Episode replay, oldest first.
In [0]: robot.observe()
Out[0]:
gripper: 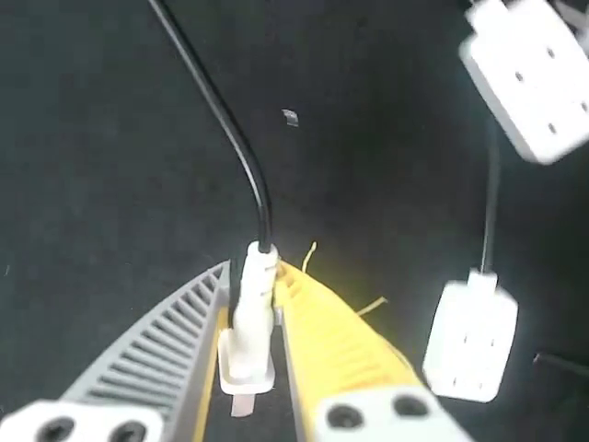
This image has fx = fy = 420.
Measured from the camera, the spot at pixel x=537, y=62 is 14.0 cm away.
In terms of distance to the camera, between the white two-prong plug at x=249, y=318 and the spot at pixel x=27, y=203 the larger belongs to the spot at pixel x=27, y=203.
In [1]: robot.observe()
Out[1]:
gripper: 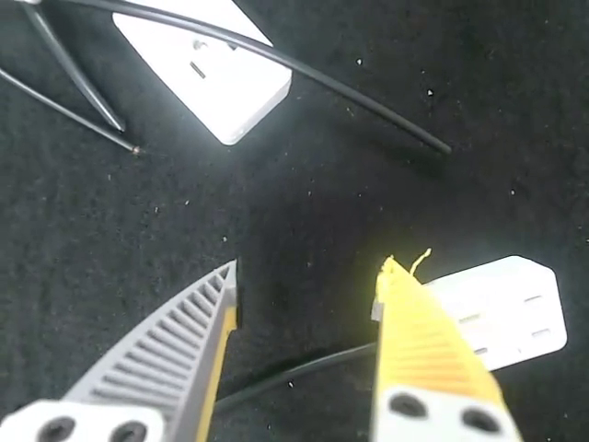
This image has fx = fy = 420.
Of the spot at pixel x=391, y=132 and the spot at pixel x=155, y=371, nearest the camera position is the spot at pixel x=155, y=371.
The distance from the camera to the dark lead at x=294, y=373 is 14.7 cm.
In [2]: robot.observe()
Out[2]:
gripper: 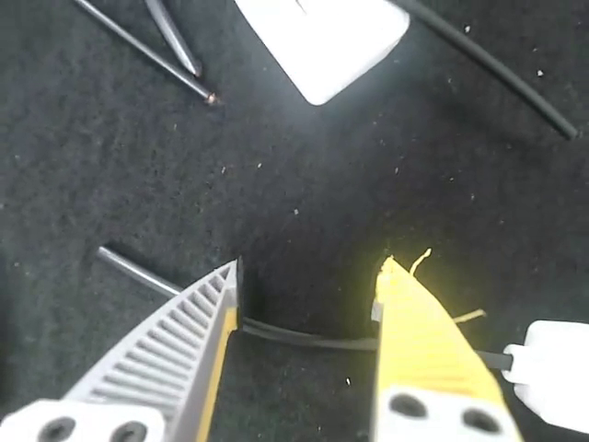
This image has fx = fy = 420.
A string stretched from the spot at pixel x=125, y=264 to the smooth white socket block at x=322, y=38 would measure 8.1 cm.
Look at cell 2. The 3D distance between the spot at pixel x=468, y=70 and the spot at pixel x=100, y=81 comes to 10.7 cm.
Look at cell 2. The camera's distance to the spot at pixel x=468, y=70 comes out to 12.7 cm.
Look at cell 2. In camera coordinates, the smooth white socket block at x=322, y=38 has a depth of 10.2 cm.
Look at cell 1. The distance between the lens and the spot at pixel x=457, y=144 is 14.7 cm.
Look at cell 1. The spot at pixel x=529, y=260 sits 15.1 cm from the camera.
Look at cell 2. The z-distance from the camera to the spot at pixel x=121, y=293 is 12.1 cm.
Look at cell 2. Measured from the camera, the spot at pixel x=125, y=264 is 12.1 cm away.
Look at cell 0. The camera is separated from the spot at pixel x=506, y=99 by 14.5 cm.
